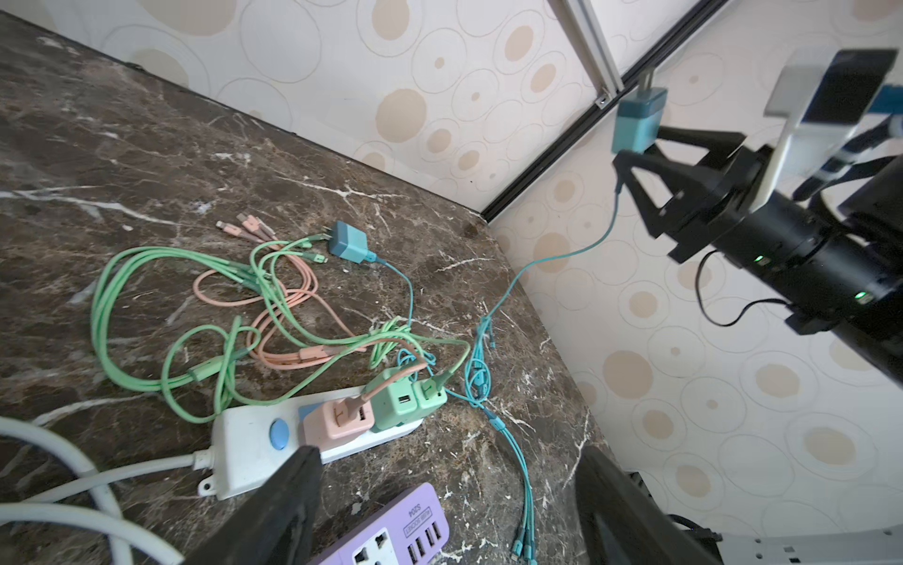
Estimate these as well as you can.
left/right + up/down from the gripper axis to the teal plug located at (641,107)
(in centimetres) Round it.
right: 16 cm; up: 9 cm
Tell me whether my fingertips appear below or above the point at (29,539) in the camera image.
above
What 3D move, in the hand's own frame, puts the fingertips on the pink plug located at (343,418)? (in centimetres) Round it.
left: 7 cm; down: 9 cm; forward: 10 cm
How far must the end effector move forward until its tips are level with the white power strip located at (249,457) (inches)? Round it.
3 in
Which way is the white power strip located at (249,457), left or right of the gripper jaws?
left
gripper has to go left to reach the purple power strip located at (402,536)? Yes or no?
yes
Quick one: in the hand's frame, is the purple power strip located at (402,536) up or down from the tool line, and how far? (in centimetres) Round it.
down: 21 cm
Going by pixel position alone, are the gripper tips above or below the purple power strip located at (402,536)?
above
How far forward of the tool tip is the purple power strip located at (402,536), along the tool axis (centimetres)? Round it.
8 cm
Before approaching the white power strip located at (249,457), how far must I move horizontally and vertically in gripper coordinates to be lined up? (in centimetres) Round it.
left: 14 cm; down: 11 cm
